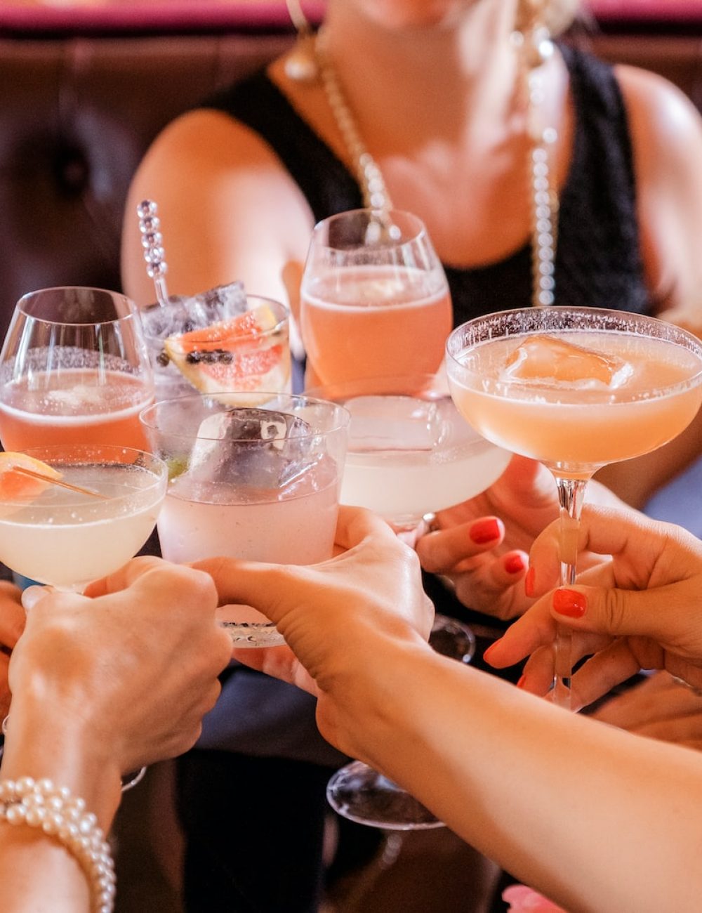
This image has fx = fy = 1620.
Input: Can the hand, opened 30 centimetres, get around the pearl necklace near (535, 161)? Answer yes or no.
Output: Yes
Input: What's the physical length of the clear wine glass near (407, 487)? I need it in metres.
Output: That's around 0.198 metres.
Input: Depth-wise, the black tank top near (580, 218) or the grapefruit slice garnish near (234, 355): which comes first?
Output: The grapefruit slice garnish.
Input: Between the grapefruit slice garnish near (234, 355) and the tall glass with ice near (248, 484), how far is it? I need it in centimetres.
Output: About 10.1 centimetres.
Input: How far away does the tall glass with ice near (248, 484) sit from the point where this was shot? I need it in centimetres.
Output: The depth is 61.8 centimetres.
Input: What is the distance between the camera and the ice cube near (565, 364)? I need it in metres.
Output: Maybe 0.625 metres.
